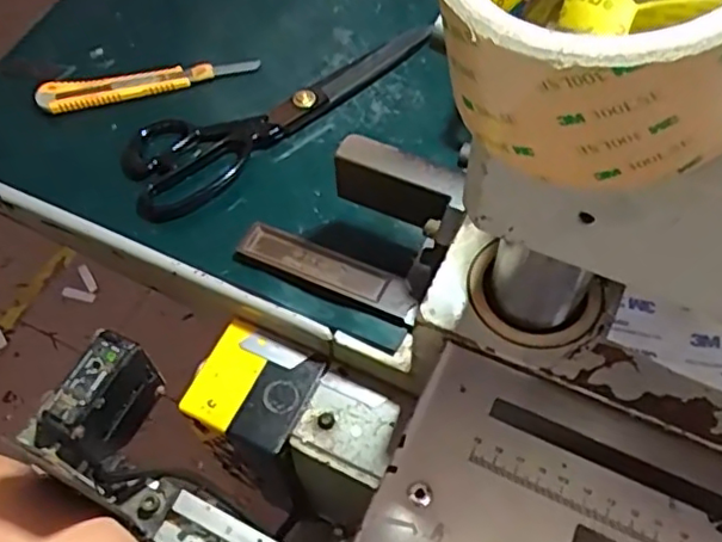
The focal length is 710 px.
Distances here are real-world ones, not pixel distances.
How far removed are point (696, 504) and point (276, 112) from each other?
1.123 feet

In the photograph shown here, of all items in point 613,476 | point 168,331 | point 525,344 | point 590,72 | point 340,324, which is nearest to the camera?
point 590,72

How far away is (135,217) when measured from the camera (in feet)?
1.561

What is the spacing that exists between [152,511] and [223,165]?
232 mm

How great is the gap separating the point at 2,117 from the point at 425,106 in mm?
361

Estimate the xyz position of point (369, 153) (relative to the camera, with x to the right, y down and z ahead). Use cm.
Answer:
(0.4, -6.3, 38.0)

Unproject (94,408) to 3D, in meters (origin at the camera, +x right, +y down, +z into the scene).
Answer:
(-0.112, 0.058, 0.292)

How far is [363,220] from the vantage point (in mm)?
462

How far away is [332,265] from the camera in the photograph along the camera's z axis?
43.8 cm

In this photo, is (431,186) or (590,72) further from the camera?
(431,186)

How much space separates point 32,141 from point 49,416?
1.313 feet

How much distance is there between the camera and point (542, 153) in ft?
0.662

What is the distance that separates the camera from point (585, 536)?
298 millimetres

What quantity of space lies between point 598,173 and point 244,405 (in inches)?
11.38

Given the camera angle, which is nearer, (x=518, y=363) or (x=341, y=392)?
(x=518, y=363)

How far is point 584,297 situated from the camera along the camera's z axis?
0.349 m

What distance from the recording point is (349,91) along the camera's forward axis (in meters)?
0.510

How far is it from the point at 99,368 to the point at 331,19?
0.370 m

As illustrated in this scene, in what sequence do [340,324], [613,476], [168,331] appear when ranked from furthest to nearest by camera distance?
[168,331] → [340,324] → [613,476]

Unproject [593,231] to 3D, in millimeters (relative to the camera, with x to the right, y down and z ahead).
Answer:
(80, -14, 247)

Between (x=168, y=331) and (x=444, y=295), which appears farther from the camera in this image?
(x=168, y=331)

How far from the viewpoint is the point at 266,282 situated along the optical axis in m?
0.448

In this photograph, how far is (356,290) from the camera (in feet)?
1.426
